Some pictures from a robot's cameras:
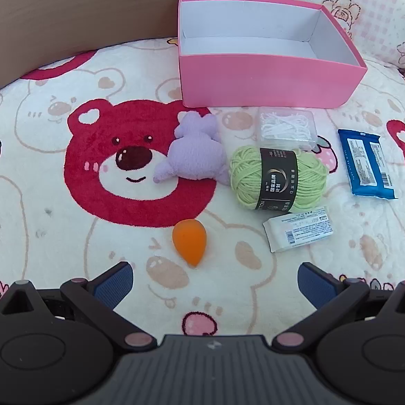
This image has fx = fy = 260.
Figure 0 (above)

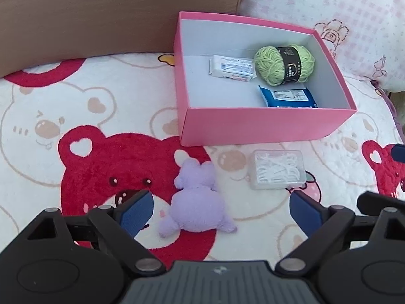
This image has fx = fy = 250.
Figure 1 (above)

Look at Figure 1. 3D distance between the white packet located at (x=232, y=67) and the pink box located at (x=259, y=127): 0.155 meters
